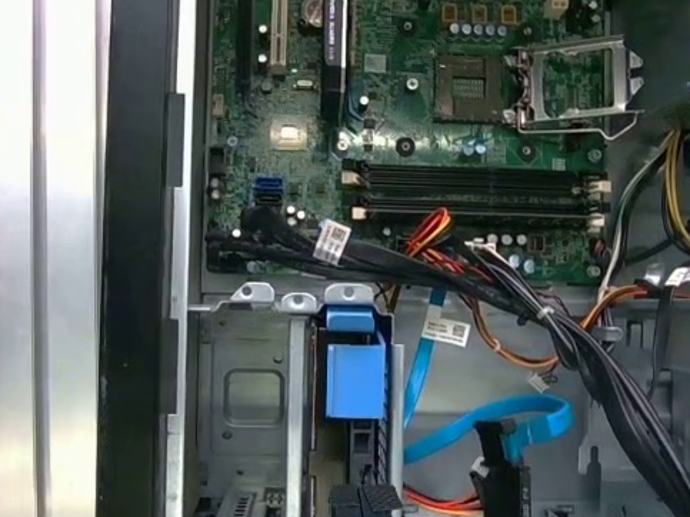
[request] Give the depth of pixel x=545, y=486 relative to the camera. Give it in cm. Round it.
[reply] 36
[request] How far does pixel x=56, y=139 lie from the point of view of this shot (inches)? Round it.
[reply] 14
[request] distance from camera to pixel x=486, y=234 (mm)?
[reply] 347
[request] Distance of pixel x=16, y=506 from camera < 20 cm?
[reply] nope
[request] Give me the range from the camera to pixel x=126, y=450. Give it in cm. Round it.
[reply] 18
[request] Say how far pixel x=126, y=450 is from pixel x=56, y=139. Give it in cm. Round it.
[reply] 25
